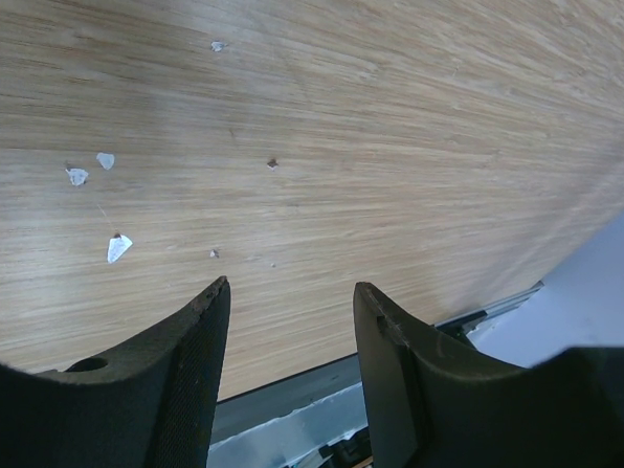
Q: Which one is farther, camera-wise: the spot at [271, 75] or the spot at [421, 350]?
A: The spot at [271, 75].
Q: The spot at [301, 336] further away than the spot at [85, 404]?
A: Yes.
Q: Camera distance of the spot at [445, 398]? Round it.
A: 6 cm.
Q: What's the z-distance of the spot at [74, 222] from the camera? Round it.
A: 14 cm.
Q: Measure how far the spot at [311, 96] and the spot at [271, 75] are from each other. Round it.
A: 2 cm.
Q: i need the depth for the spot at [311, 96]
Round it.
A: 16 cm.
